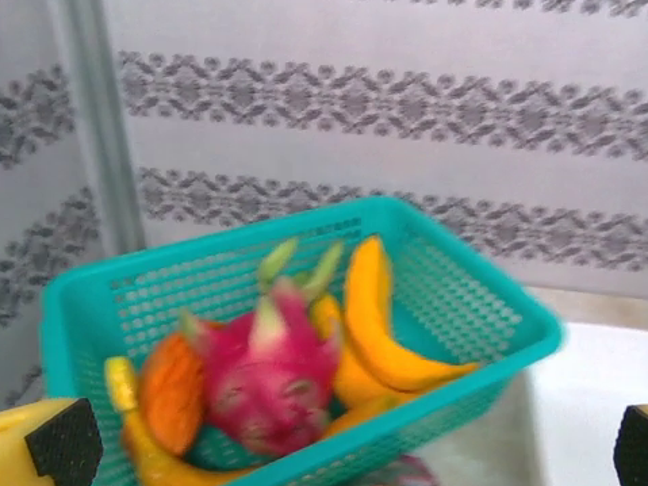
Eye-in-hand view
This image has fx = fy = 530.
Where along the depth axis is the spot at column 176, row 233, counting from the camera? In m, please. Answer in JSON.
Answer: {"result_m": 0.678}
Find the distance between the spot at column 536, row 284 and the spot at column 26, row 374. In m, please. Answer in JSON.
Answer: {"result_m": 0.556}
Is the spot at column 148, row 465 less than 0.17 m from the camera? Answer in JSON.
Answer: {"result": false}
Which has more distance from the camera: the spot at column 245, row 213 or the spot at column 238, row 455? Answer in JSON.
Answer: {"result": "spot at column 245, row 213"}
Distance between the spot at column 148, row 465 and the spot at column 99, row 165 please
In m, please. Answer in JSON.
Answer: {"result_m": 0.368}
